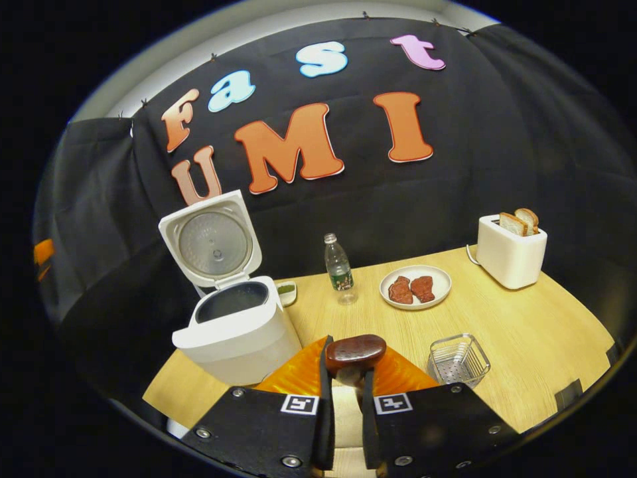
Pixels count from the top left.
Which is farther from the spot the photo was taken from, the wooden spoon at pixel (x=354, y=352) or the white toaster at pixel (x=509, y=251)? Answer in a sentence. The white toaster is further.
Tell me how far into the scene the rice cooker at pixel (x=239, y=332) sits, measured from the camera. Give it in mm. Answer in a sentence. I'd say 291 millimeters.
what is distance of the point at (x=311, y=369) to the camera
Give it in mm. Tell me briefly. 94 millimeters, roughly.
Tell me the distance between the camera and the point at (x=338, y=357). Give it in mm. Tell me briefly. Roughly 91 millimeters.
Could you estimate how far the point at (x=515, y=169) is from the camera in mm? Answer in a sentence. That's 524 millimeters.
